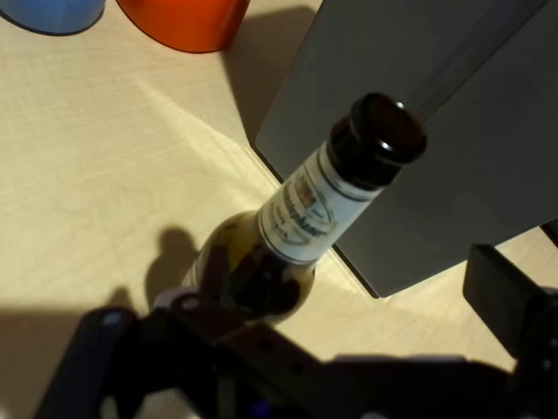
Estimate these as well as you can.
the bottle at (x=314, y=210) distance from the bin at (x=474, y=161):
0.161 metres
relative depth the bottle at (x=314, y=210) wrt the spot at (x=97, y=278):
-0.150 metres
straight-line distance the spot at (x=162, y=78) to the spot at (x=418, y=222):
0.271 metres
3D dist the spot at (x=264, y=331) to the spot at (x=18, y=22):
0.402 metres
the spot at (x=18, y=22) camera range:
0.373 metres
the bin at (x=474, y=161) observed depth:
0.270 metres
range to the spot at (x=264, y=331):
0.097 metres
